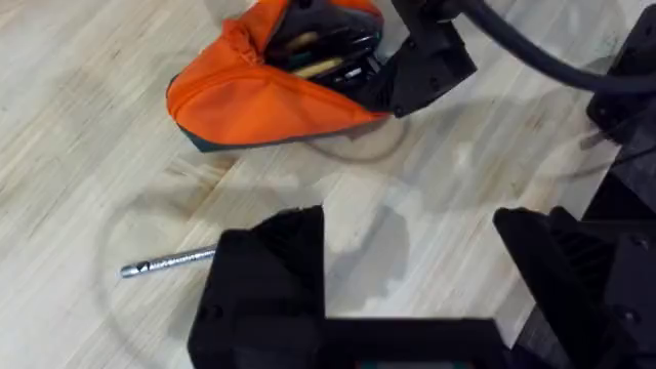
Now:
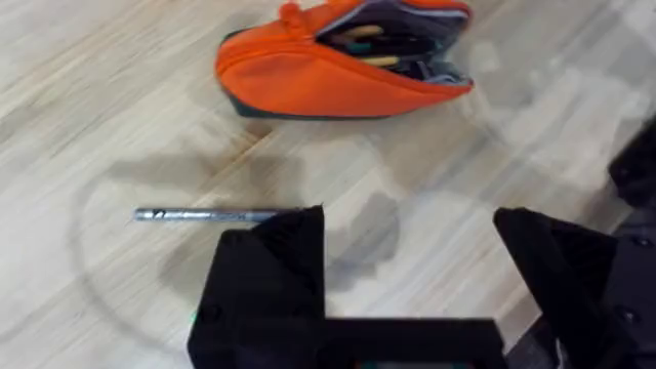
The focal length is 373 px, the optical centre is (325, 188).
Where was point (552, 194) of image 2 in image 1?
[536, 153]
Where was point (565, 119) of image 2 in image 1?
[530, 76]
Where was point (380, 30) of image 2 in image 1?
[317, 35]
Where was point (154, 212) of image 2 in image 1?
[139, 267]
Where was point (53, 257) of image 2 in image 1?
[52, 332]
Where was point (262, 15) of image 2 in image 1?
[201, 51]
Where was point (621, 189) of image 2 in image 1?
[605, 132]
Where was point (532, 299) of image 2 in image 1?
hidden
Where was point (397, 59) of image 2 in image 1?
[340, 60]
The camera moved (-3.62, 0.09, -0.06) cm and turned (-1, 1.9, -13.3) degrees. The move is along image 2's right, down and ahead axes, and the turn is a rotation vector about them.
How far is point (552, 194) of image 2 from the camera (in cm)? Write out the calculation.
In image 1: (536, 153)
Lens distortion: small
Without the rotation = (536, 153) rotated by (1, -1.9, 13.3) degrees = (523, 194)
Disparity in x = 523 − 552 = -29 px
Pixels from centre = 523 − 325 = 198 px
Depth = (focal length × move right − pixels from centre × move ahead) / disparity = (373 × (-3.62) − 198 × (-0.06)) / (-29) = (-1350.26 − (-11.88)) / (-29) = -1338.38 / (-29) = 46.2 cm
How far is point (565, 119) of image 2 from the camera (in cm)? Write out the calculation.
In image 1: (530, 76)
Lens distortion: small
Without the rotation = (530, 76) rotated by (1, -1.9, 13.3) degrees = (536, 119)
Disparity in x = 536 − 565 = -29 px
Pixels from centre = 536 − 325 = 211 px
Depth = (focal length × move right − pixels from centre × move ahead) / disparity = (373 × (-3.62) − 211 × (-0.06)) / (-29) = (-1350.26 − (-12.66)) / (-29) = -1337.6 / (-29) = 46.1 cm
